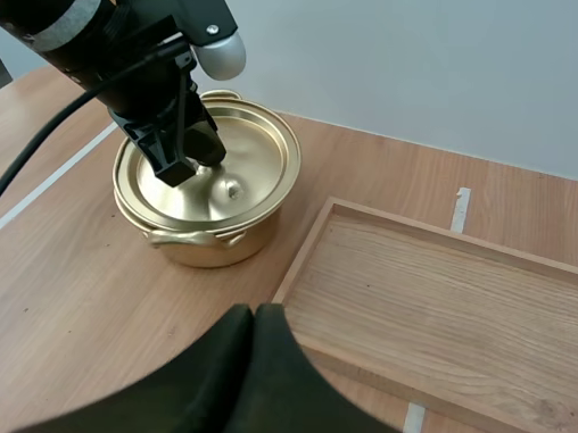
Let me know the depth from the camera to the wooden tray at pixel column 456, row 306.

0.379 metres

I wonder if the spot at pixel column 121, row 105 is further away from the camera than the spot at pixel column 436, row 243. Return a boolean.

False

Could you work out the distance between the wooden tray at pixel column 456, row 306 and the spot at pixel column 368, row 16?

0.304 metres

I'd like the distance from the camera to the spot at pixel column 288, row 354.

0.089 metres

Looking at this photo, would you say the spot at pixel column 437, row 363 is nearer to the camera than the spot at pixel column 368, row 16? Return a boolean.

True

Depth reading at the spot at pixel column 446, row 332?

0.363 metres

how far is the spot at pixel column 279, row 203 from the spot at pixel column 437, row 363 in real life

0.181 metres

